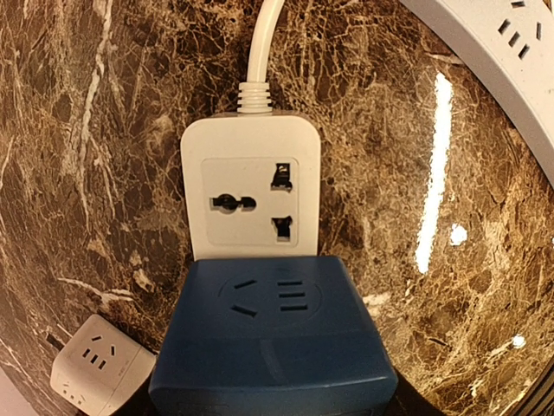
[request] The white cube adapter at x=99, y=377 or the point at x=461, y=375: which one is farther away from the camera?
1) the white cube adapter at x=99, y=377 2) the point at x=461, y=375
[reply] 2
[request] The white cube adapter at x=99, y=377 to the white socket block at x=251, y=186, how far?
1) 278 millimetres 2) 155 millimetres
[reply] 2
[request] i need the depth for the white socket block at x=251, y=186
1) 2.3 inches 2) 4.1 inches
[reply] 2
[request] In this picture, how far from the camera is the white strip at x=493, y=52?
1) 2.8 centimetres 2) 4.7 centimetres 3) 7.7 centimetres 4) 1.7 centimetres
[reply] 3
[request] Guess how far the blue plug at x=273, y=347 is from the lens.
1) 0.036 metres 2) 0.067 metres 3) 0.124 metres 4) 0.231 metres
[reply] 2
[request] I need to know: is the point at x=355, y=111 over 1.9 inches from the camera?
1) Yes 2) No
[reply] 1
